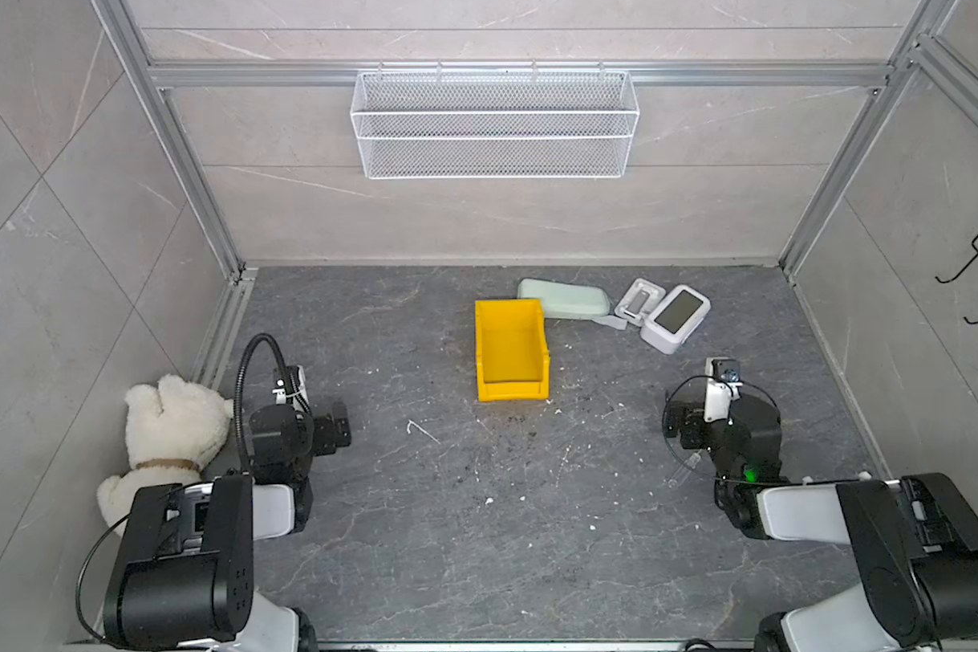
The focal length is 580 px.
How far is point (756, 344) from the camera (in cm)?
111.2
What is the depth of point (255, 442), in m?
0.72
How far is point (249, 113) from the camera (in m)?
1.01
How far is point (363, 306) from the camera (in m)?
1.17
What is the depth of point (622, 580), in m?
0.83
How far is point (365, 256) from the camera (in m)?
1.27
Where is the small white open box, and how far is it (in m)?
(635, 306), 1.144 m
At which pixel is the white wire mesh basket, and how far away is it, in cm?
(440, 121), 92.3 cm
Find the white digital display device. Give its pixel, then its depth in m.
(682, 313), 1.094 m
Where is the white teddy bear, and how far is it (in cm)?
(174, 427), 88.3 cm
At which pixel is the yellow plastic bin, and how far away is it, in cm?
(512, 354), 106.1 cm
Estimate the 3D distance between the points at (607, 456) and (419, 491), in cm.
31.1
